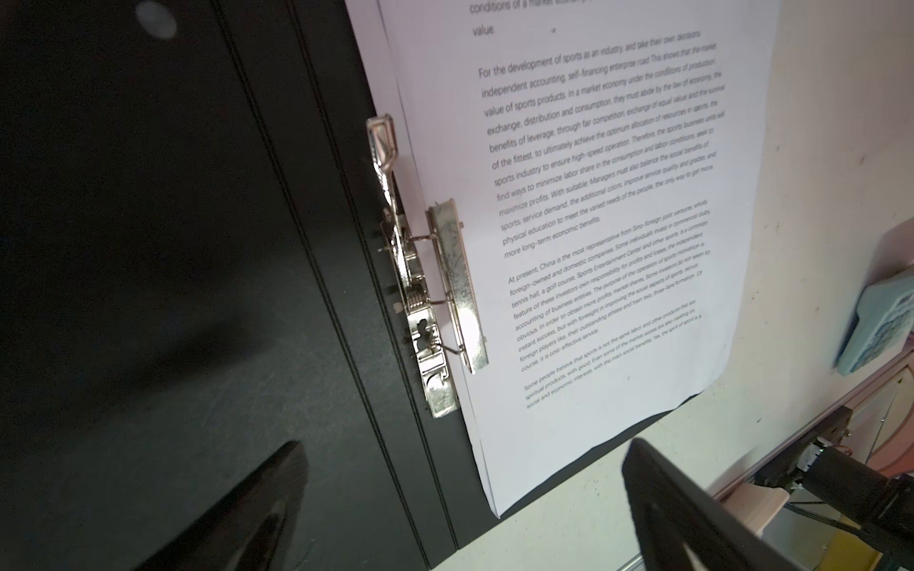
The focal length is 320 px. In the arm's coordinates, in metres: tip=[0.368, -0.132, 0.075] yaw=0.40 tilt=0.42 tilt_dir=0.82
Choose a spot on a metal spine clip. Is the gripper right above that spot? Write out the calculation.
Metal spine clip: pixel (430, 349)
Going straight down, the gripper lands at: (403, 356)
Offset right in the image: about 0.012 m
Offset up in the image: about 0.002 m
Image right, in the arm's axes = (cos(yaw), sin(yaw)) = (cos(0.40), sin(0.40)) = (0.921, 0.389)
Image up, in the arm's axes = (-sin(yaw), cos(yaw)) = (-0.389, 0.921)
Move = offset right * image right + offset up * image up = 0.012 * (0.921, 0.389) + 0.002 * (-0.389, 0.921) = (0.010, 0.007) m
Target = tip + move = (0.368, -0.132) + (0.010, 0.007) = (0.378, -0.125) m
Distance to move = sqrt(0.010^2 + 0.007^2) = 0.012 m
Lined up (within 0.02 m)? 0.012 < 0.02, so yes
